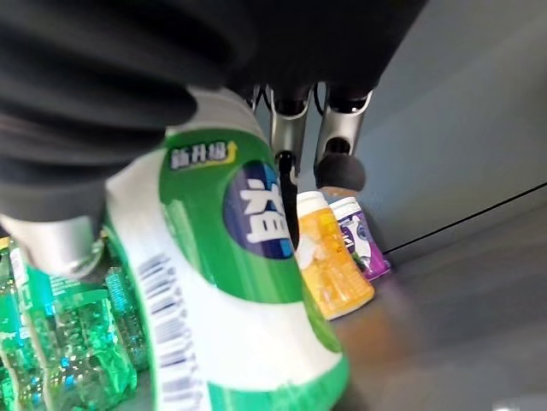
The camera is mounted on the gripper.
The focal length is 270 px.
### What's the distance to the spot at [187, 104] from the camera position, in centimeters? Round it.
It's about 6 centimeters away.

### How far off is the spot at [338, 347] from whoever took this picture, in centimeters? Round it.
Estimated at 7 centimeters.

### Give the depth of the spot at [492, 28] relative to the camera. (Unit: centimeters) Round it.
The depth is 27 centimeters.

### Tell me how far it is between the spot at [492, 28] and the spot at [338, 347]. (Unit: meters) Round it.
approx 0.37 meters

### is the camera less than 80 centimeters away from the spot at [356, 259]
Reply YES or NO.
YES.

